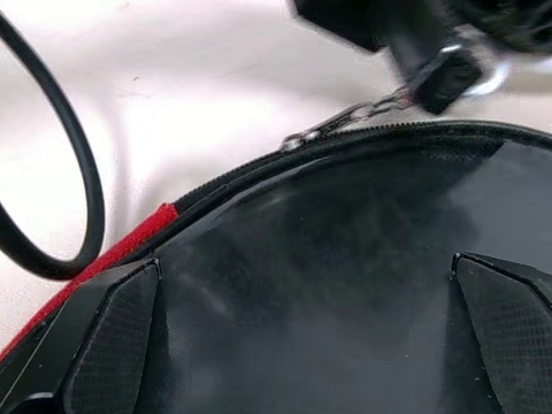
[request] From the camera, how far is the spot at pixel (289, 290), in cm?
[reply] Close to 10.6 cm.
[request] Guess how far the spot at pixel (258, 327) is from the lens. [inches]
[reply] The spot at pixel (258, 327) sits about 4.0 in away.
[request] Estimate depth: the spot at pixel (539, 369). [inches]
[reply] Estimated at 2.8 in.
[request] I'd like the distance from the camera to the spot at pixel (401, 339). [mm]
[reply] It's roughly 100 mm from the lens.
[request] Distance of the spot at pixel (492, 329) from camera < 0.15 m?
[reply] Yes.
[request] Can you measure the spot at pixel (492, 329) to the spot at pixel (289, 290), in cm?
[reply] About 4.3 cm.
